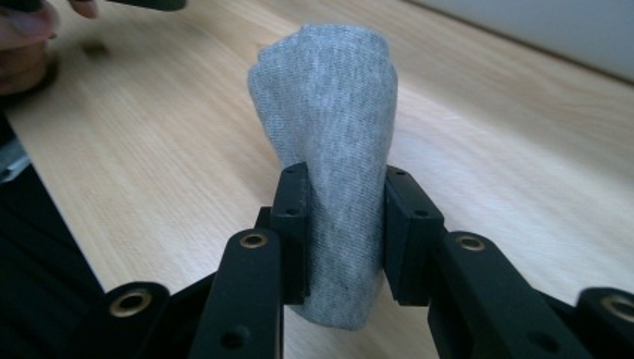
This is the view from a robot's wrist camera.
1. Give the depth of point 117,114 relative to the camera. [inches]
Point 117,114 sits 7.5 inches from the camera.
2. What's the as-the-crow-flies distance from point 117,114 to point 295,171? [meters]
distance from point 117,114 to point 295,171 is roughly 0.151 meters
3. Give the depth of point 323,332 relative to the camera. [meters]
In this image, the depth of point 323,332 is roughly 0.118 meters.
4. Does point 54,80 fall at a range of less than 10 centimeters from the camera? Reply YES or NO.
NO
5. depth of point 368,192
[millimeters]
Seen from the camera, point 368,192 lies at a depth of 84 millimeters.
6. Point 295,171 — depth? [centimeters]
The distance between the lens and point 295,171 is 9.4 centimeters.
